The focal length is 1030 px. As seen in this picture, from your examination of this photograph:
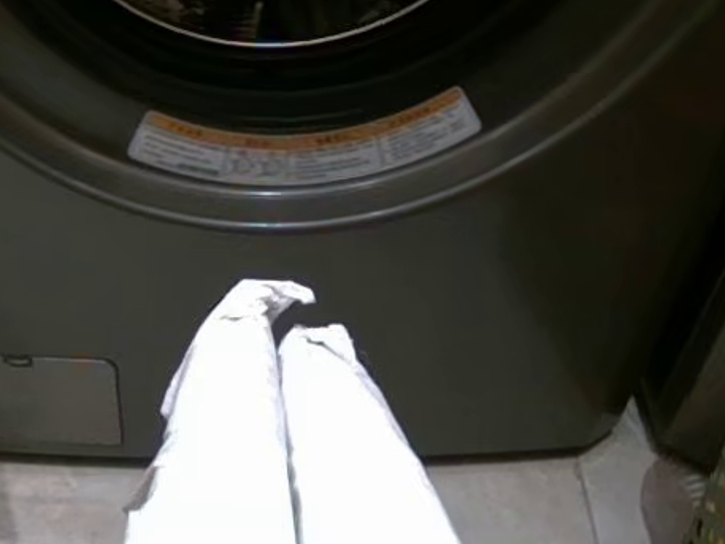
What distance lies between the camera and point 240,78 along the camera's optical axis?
0.719 meters

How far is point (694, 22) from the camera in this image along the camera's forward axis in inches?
27.28

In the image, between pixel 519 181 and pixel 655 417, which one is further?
pixel 655 417

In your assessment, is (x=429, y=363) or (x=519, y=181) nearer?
(x=519, y=181)

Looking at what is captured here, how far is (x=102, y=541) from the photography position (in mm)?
840

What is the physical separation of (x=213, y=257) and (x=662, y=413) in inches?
18.03

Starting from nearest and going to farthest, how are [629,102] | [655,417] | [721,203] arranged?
[629,102], [721,203], [655,417]

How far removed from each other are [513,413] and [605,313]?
125 mm

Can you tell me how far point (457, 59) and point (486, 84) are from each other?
0.029 m

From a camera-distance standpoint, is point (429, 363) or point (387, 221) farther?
point (429, 363)

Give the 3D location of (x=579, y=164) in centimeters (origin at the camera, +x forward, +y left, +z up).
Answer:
(74.9, -14.2, 7.0)

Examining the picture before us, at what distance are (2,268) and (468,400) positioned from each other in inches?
15.94

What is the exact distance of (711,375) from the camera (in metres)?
0.915

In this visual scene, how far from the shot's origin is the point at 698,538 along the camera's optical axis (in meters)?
0.841

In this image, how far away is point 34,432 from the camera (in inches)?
33.73

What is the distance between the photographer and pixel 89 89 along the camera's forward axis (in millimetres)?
686

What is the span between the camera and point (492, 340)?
33.61 inches

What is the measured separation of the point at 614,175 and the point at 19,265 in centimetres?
42.6

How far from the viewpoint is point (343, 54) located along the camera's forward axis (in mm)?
745

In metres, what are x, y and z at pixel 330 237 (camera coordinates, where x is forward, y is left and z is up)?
(0.752, 0.026, 0.024)

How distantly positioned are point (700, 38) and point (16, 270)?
48.1cm

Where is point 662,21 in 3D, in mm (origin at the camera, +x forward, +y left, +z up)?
(700, -179, 152)

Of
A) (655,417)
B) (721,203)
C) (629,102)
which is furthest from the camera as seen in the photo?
(655,417)
